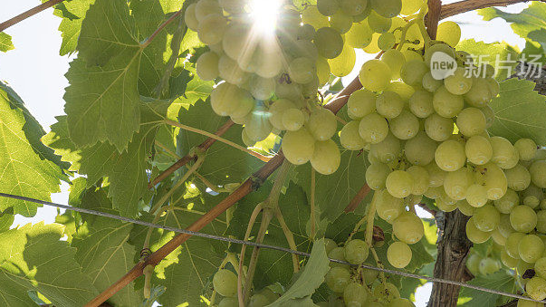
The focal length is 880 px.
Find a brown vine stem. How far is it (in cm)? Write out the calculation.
Pixel: (193, 227)
Edge pixels: (86, 305), (283, 157)
Size in the image = √((283 - 86)² + (305 - 157)²) = 246 px
Physical size ≈ 19.2 cm
Distance from the camera = focal length × physical size / size in the image = 880 × 19.2 / 246 = 68.7 cm
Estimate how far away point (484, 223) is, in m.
0.67
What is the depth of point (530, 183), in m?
0.67
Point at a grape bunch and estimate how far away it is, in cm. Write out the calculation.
Pixel: (533, 220)
Edge pixels: (531, 140), (537, 300)
Size in the image = √((537 - 531)² + (300 - 140)²) = 160 px
Physical size ≈ 12.0 cm
Distance from the camera = focal length × physical size / size in the image = 880 × 12.0 / 160 = 66.0 cm
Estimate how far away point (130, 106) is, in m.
0.70
